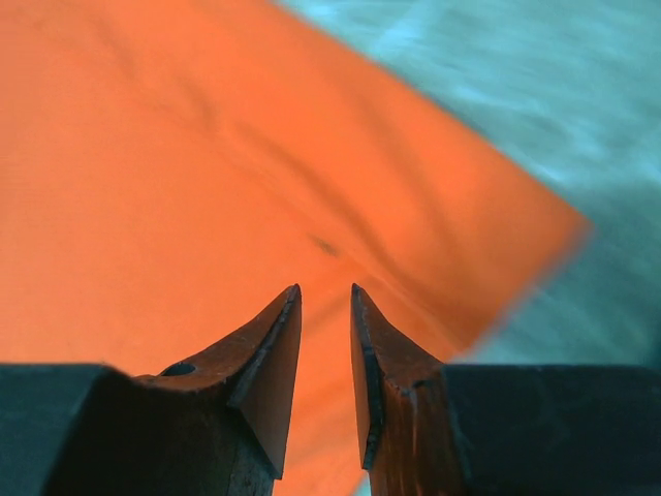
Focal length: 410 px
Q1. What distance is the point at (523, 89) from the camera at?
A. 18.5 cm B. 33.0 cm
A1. A. 18.5 cm

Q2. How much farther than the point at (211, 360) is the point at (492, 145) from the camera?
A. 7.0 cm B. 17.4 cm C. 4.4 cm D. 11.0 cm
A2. D. 11.0 cm

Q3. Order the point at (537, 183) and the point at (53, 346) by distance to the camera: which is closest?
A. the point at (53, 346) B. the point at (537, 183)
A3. B. the point at (537, 183)

